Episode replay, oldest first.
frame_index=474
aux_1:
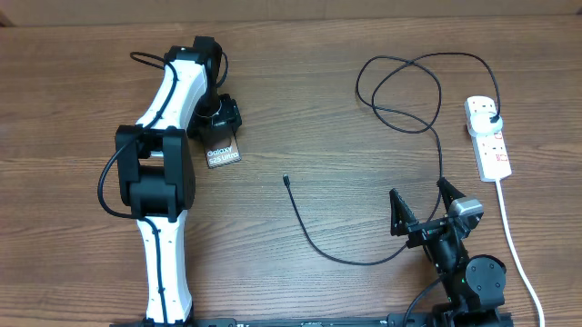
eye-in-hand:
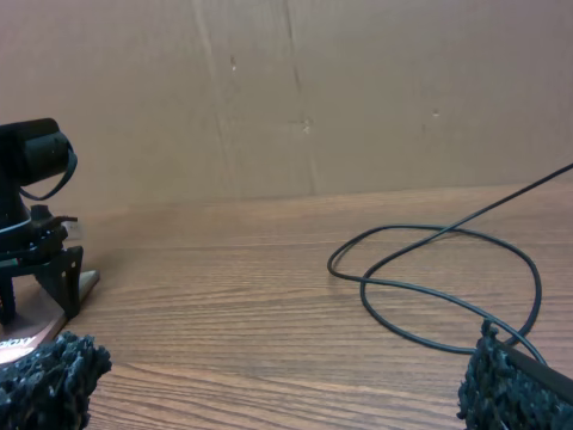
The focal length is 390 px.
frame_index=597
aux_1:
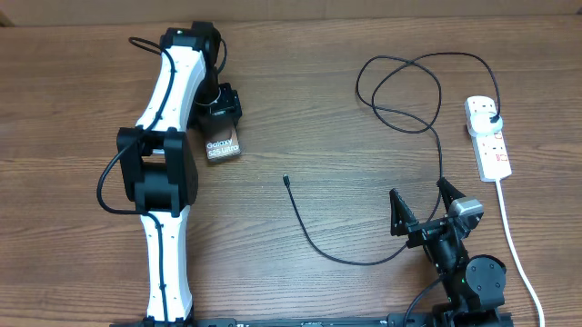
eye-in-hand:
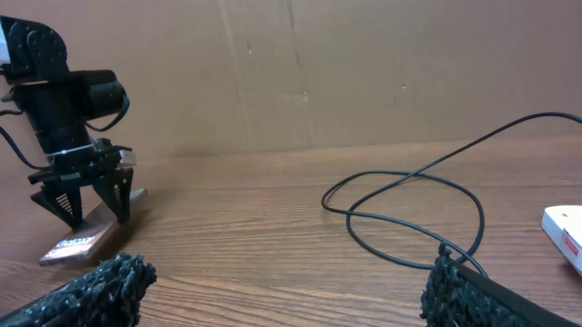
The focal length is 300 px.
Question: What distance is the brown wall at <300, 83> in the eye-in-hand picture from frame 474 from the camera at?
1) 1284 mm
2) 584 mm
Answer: 2)

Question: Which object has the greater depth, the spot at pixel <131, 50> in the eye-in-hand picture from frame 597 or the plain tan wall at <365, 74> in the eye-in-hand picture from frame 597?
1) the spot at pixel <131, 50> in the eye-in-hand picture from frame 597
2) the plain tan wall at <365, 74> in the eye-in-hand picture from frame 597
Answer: 1)

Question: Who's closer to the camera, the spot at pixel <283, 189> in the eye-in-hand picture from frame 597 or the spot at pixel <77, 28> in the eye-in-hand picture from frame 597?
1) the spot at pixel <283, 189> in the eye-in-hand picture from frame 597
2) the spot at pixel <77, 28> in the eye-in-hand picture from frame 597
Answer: 1)

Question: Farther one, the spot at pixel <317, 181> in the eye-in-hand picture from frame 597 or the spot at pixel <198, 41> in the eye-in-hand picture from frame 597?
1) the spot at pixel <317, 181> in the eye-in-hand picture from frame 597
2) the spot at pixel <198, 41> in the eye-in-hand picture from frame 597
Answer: 2)

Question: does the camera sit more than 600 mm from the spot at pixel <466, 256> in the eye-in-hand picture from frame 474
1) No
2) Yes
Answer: 1)

